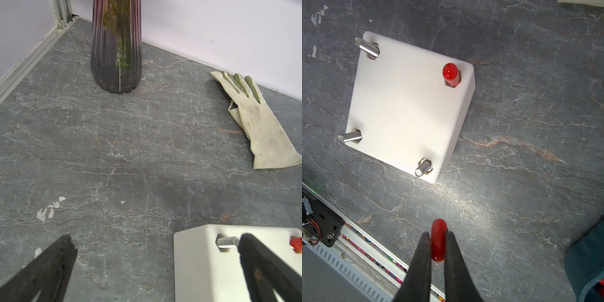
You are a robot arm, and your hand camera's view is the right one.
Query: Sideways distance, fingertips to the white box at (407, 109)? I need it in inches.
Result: left: 1.1 inches
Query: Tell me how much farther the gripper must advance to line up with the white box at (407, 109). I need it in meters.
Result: 0.094 meters
